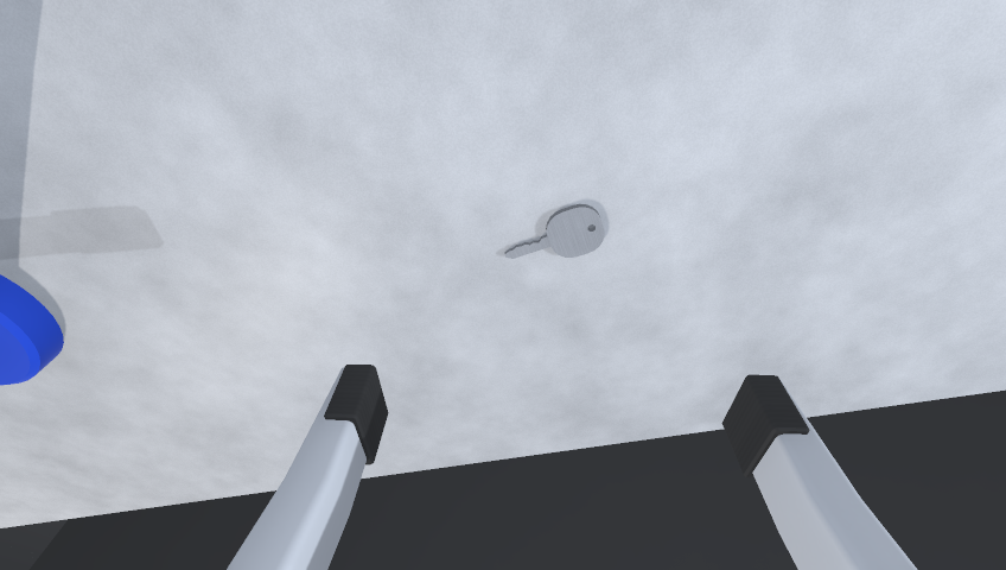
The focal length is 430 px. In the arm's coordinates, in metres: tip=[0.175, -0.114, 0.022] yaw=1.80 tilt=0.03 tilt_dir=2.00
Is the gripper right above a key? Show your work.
Key: at (567, 234)
Where the gripper would land: (532, 188)
Error right in the image ≈ 0.018 m
Error up in the image ≈ -0.024 m
Image right, in the arm's axes = (cos(yaw), sin(yaw)) = (cos(1.80), sin(1.80)) = (-0.227, 0.974)
Image up, in the arm's axes = (-sin(yaw), cos(yaw)) = (-0.974, -0.227)
Move = error right · image right + error up · image up = 0.018 · (-0.227, 0.974) + (-0.024) · (-0.974, -0.227) = (0.019, 0.023) m
New position = tip + move = (0.175, -0.114) + (0.019, 0.023) = (0.194, -0.091) m
Length of the move = √(0.019² + 0.023²) = 0.030 m
Lined up (within 0.02 m)? 0.030 ≥ 0.02, so no
